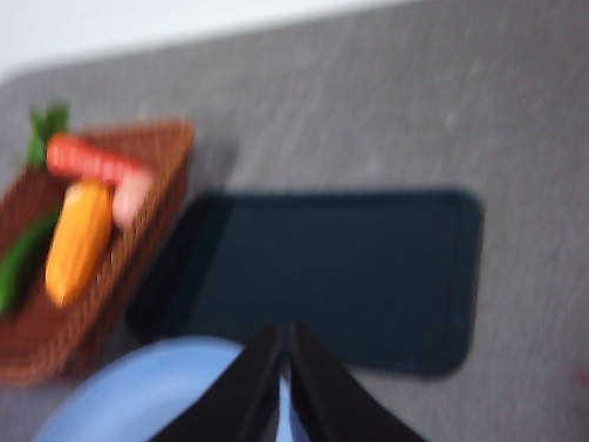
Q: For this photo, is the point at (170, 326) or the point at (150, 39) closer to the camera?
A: The point at (170, 326)
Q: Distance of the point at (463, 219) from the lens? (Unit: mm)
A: 405 millimetres
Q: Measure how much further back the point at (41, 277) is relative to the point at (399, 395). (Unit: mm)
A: 170 millimetres
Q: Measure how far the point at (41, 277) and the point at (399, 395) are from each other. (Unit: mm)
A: 354 millimetres
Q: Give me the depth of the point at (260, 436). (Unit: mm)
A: 87 millimetres
